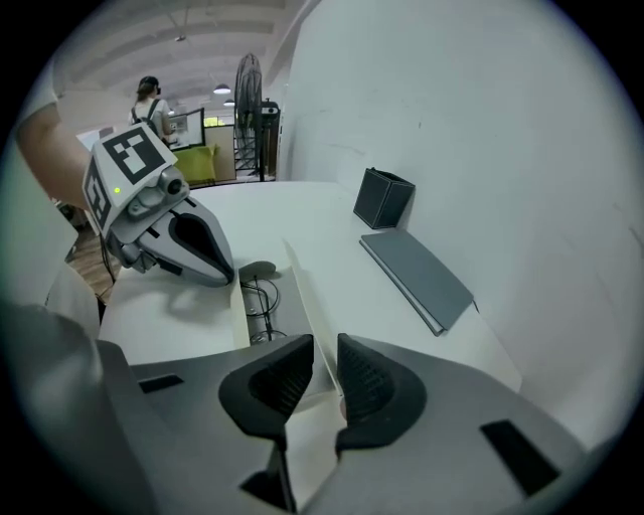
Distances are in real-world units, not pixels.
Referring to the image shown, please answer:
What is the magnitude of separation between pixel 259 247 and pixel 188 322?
15.4 centimetres

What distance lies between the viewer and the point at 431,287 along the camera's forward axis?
0.749ft

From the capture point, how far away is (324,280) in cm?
22.4

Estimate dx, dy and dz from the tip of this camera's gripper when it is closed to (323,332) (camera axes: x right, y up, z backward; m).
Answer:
(0.006, -0.035, -0.060)

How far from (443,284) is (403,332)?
138mm

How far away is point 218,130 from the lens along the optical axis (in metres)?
1.60

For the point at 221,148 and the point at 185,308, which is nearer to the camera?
the point at 185,308

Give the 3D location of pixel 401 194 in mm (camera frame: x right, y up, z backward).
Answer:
(179, 143, -313)

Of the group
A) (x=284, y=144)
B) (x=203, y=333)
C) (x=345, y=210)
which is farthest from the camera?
(x=284, y=144)

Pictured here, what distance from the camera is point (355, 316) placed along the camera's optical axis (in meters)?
0.19

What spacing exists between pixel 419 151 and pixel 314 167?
605 mm

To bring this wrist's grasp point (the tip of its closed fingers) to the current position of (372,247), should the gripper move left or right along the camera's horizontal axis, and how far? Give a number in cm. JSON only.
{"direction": "right", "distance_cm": 9.9}

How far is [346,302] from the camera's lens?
0.664 ft

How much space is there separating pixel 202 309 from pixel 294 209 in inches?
11.31

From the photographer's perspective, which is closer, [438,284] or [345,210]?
[438,284]

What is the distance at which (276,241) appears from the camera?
0.874ft

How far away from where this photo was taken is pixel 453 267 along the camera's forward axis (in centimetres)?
26.5

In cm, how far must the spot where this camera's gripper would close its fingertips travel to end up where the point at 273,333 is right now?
7.3

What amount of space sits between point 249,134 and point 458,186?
284.0cm

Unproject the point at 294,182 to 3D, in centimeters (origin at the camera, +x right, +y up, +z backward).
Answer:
(-10.6, 26.7, -51.0)

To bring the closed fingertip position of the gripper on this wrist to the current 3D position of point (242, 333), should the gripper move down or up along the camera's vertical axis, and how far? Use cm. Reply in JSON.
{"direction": "down", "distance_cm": 2.4}

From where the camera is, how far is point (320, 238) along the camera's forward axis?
0.962ft

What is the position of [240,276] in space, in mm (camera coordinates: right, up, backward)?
(-111, -26, -188)

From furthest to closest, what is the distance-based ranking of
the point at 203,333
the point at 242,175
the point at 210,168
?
the point at 242,175 > the point at 210,168 > the point at 203,333

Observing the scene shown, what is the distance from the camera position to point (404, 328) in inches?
7.27

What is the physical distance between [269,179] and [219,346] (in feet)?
8.99
